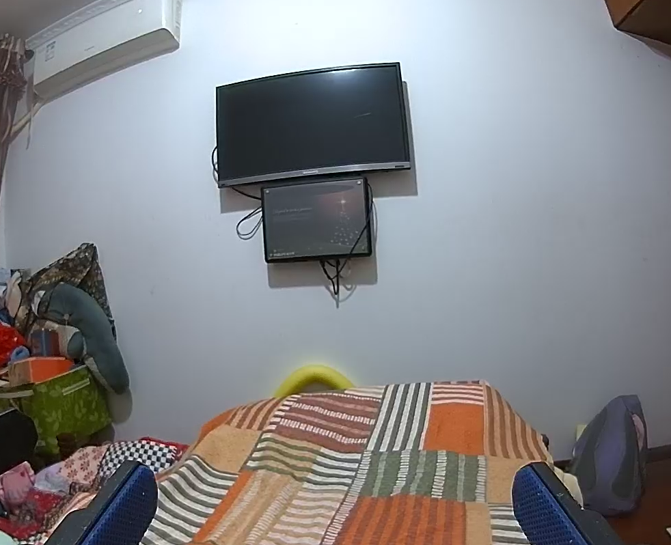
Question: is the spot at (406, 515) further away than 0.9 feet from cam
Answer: yes

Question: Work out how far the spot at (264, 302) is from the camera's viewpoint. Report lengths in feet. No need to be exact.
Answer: Estimated at 5 feet.

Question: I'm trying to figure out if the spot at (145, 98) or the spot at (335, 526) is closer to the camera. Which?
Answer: The spot at (335, 526) is nearer the lens.

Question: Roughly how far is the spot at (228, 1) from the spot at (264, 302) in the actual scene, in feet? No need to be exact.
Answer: They're about 5 feet apart.

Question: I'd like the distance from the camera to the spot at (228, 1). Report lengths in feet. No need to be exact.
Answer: It's about 5 feet away.

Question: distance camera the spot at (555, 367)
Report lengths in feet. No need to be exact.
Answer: Estimated at 5 feet.

